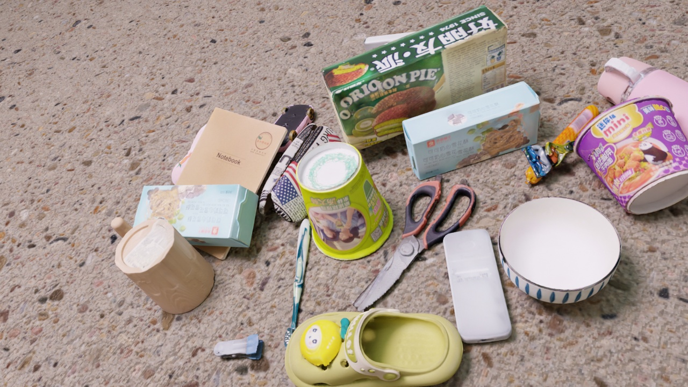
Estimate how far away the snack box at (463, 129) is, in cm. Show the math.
Edges: (407, 152), (539, 109)
True size across the line of sight ≈ 18.7 cm
Apparent size = √((539 − 407)² + (152 − 109)²) = 139 px
Focal length ≈ 490 px
Distance from the camera = focal length × true size ÷ apparent size = 490 × 18.7 ÷ 139 = 65.9 cm
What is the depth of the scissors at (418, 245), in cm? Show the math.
Edges: (352, 305), (476, 196)
True size across the line of sight ≈ 20.6 cm
Apparent size = √((476 − 352)² + (305 − 196)²) = 165 px
Distance from the camera = focal length × true size ÷ apparent size = 490 × 20.6 ÷ 165 = 61.2 cm
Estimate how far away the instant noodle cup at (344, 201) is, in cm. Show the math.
Edges: (328, 142), (359, 259)
True size across the line of sight ≈ 15.0 cm
Apparent size = √((359 − 328)² + (259 − 142)²) = 121 px
Distance from the camera = focal length × true size ÷ apparent size = 490 × 15.0 ÷ 121 = 60.7 cm
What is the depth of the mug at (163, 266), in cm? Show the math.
Edges: (115, 217), (200, 304)
True size across the line of sight ≈ 15.7 cm
Apparent size = √((200 − 115)² + (304 − 217)²) = 122 px
Distance from the camera = focal length × true size ÷ apparent size = 490 × 15.7 ÷ 122 = 63.1 cm
